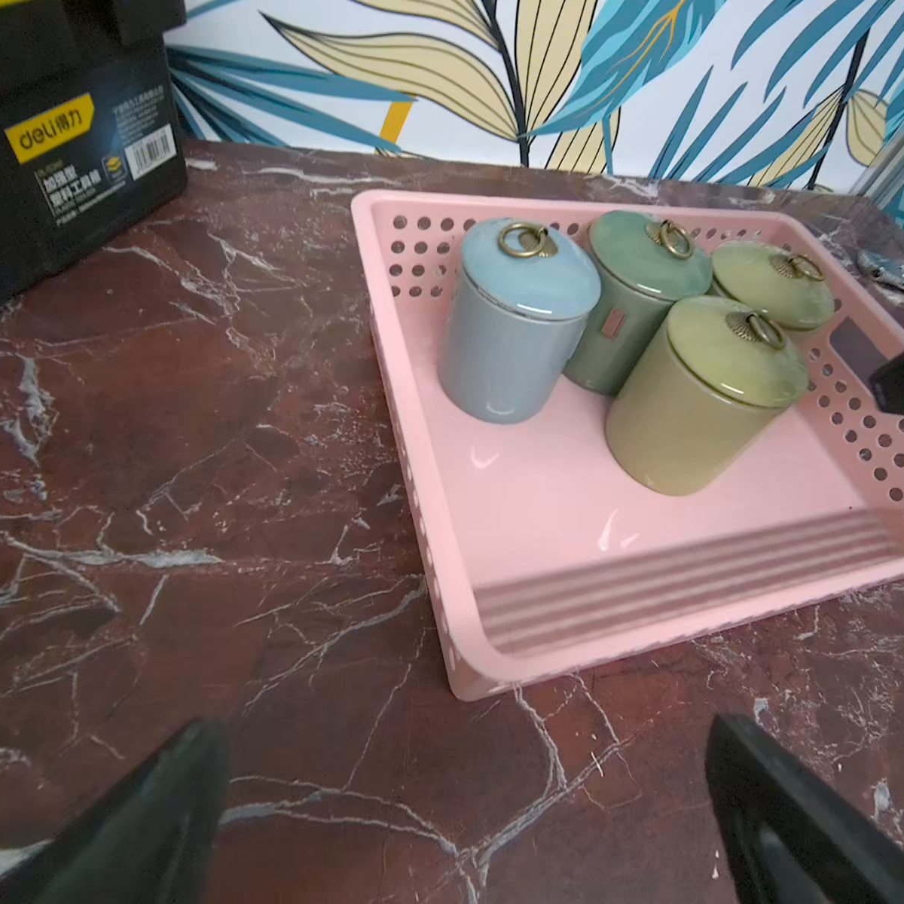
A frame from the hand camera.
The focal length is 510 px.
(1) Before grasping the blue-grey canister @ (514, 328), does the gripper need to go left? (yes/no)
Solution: No.
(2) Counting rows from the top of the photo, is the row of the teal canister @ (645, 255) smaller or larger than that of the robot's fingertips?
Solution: Smaller.
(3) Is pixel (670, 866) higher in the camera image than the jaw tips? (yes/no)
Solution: No.
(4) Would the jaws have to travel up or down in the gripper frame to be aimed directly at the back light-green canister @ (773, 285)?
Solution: Up.
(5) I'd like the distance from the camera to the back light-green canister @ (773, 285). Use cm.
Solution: 30.7 cm.
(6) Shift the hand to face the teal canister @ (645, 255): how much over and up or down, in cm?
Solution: 10.6 cm right, 4.9 cm up.
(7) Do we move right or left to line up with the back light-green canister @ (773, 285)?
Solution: Right.
